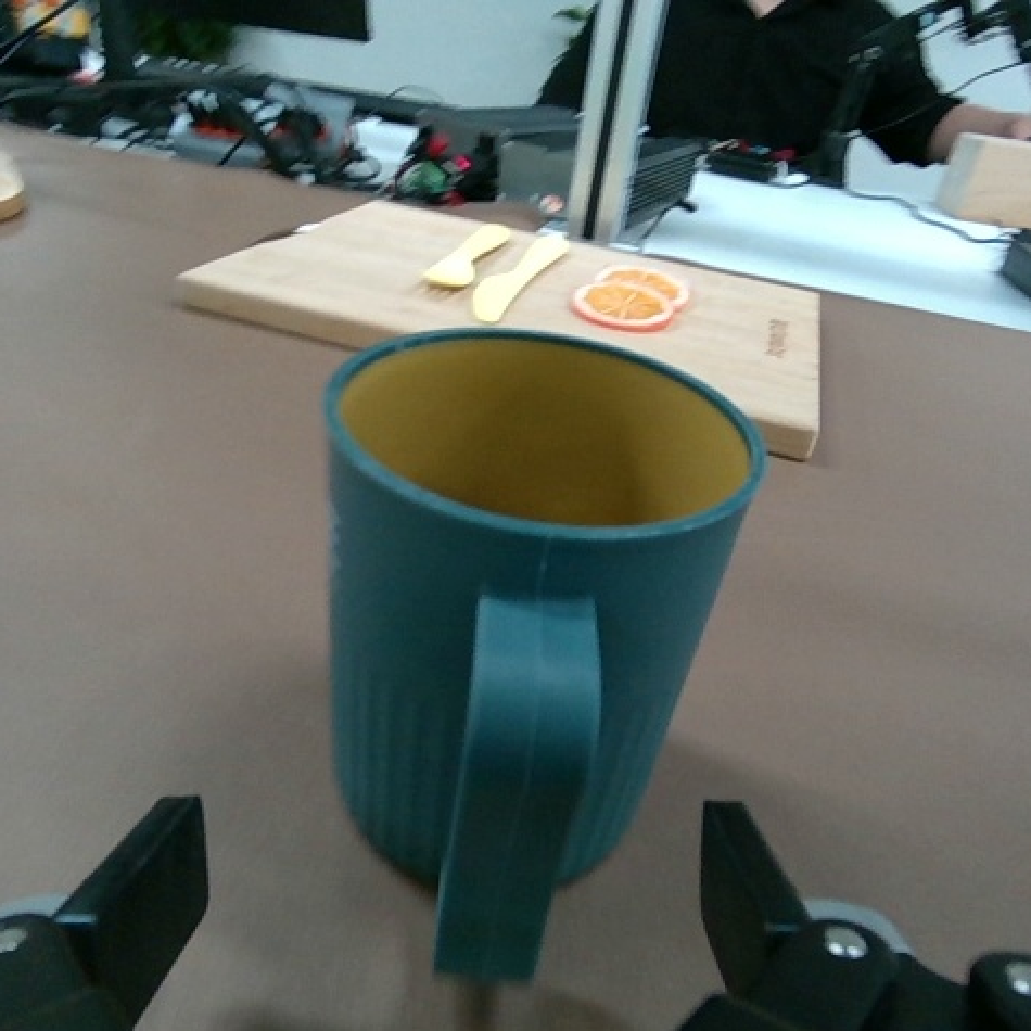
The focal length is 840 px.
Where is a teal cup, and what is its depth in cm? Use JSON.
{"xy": [539, 493], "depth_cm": 20.5}
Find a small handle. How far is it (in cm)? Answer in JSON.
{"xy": [535, 673], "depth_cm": 11.9}
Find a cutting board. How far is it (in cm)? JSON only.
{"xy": [341, 283], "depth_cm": 45.7}
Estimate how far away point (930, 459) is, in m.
0.40
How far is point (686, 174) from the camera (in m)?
0.88
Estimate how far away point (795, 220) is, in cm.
91.6
